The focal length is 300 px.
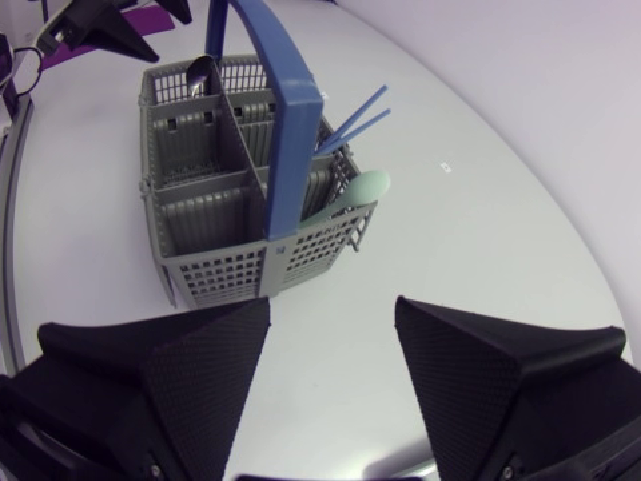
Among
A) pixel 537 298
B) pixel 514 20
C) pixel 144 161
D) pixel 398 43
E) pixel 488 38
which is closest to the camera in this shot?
pixel 144 161

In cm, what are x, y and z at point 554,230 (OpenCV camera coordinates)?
(44.1, -1.3, 44.9)

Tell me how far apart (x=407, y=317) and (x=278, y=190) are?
8.0 centimetres

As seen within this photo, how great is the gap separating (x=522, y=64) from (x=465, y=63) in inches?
6.00

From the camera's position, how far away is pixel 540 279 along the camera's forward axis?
37.6cm

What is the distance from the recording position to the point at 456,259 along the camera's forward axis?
1.165 feet

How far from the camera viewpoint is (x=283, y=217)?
0.511 ft

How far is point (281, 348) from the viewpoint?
0.258 meters

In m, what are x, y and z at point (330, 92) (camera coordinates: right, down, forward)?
(0.015, -0.252, 0.476)

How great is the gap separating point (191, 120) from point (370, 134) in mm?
279

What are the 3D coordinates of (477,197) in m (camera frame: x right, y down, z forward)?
(0.247, -0.067, 0.430)

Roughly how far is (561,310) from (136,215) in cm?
59.4

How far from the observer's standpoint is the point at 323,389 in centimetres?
24.7

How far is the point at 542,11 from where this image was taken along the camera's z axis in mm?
351

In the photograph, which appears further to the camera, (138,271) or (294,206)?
(138,271)

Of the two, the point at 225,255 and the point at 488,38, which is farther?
the point at 488,38

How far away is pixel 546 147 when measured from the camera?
1.622 feet

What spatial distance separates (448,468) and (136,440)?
0.084 metres

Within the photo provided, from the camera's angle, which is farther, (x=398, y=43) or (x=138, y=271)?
(x=398, y=43)

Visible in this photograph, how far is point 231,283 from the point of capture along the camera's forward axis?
21.2 cm

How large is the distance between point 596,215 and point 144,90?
30.65 inches

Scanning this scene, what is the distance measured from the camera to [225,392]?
0.270 feet

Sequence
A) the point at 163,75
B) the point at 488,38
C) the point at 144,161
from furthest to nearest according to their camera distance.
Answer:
1. the point at 488,38
2. the point at 163,75
3. the point at 144,161
